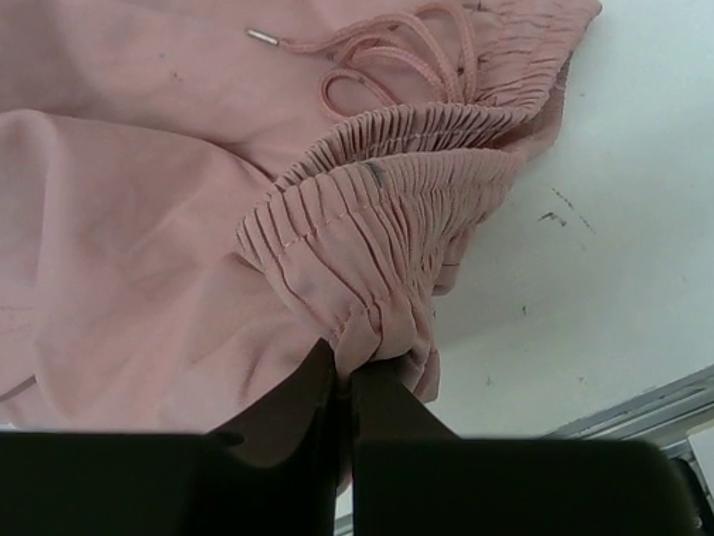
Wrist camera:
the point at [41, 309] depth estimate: 11 inches
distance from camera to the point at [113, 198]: 11 inches
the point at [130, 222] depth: 11 inches
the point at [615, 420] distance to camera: 13 inches
